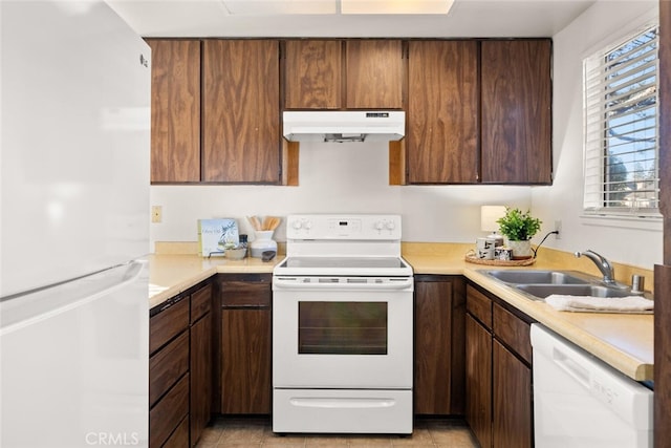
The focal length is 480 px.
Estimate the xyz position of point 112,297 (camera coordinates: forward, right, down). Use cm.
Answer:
(97, -45, 15)

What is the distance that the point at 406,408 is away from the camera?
2.49 m

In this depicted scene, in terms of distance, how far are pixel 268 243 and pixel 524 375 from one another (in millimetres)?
1742

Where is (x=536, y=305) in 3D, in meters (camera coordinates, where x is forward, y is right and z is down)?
(1.60, 0.68, 0.28)

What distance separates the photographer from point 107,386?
96 cm

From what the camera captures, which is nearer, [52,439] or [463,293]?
[52,439]

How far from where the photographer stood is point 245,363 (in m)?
2.56

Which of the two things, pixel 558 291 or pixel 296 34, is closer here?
pixel 558 291

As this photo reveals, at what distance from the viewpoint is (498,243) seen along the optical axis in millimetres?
2914

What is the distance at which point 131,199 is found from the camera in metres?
1.09

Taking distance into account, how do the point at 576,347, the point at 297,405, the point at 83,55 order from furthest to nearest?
the point at 297,405 → the point at 576,347 → the point at 83,55

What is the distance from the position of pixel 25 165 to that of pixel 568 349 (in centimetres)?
133

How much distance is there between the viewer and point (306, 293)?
2.50 m

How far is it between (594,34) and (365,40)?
1.20 m

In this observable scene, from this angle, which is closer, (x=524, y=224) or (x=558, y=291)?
(x=558, y=291)

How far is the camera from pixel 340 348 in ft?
8.18

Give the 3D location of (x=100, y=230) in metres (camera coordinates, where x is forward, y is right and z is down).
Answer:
(0.92, -0.46, 0.01)

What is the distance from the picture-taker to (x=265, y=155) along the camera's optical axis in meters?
2.81

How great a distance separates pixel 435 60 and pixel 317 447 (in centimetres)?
224

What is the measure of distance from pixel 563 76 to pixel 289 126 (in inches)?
61.8

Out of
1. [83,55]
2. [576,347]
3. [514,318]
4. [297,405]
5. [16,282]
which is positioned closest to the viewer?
[16,282]

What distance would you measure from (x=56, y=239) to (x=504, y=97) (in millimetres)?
2618

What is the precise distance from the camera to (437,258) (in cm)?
297
